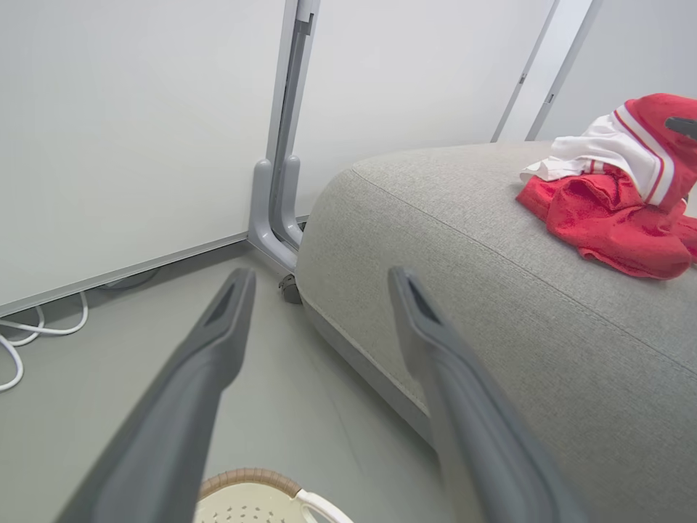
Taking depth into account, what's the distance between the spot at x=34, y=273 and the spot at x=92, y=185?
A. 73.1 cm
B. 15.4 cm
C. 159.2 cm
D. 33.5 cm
B
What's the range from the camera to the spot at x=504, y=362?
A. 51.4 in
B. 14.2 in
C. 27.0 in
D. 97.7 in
B
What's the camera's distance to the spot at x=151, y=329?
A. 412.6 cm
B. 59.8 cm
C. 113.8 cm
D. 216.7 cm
B
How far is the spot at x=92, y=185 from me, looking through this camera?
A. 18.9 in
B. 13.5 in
A
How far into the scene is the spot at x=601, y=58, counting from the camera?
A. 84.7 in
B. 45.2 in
B
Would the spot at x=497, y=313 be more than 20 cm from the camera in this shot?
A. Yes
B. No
A
